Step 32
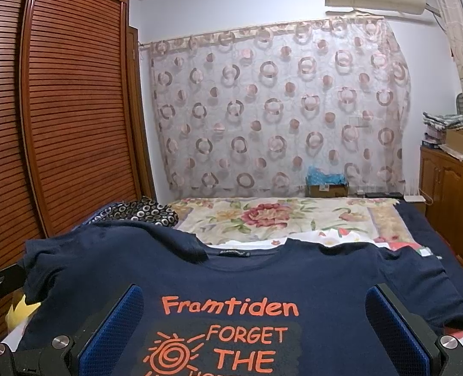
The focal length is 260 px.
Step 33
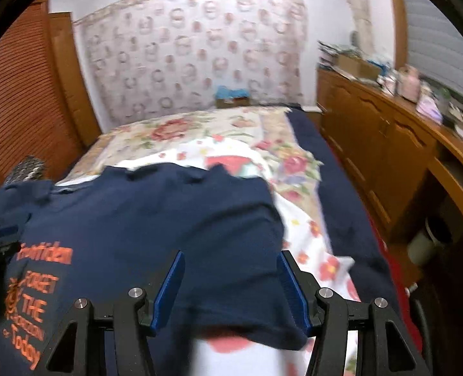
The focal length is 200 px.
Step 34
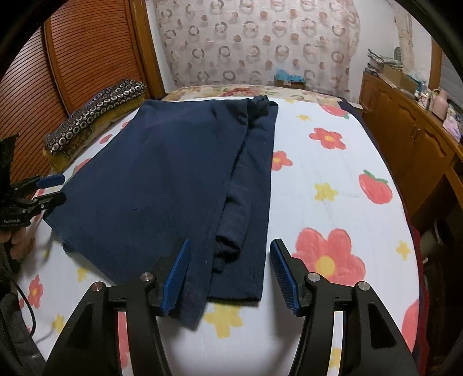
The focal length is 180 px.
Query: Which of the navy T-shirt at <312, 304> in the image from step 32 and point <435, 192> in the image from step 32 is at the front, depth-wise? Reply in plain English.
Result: Looks like the navy T-shirt at <312, 304> in the image from step 32.
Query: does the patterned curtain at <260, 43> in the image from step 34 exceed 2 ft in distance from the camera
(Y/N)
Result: Y
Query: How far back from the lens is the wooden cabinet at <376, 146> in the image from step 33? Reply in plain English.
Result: 3.3 ft, roughly.
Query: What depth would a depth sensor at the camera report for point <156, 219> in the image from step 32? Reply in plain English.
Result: Maybe 1.7 ft.
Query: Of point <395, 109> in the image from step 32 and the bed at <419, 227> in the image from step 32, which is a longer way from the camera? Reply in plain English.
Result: point <395, 109> in the image from step 32
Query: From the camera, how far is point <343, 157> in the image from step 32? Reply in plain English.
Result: About 6.4 ft from the camera.
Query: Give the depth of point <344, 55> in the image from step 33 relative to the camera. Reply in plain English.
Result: I'd say 4.0 ft.
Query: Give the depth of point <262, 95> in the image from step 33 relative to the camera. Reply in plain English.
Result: Maybe 5.9 ft.
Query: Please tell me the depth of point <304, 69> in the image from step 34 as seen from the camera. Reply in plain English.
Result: About 4.6 ft from the camera.
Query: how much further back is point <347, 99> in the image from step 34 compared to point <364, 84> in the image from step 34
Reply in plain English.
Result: Just about 0.9 ft.
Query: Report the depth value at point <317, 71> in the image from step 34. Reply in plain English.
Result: It's about 4.5 ft away.
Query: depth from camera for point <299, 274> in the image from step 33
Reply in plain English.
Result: Estimated at 0.3 ft.
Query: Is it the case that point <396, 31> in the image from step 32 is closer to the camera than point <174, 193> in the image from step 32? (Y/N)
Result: Y
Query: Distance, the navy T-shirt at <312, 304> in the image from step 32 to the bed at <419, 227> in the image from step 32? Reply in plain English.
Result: I get 3.3 ft.
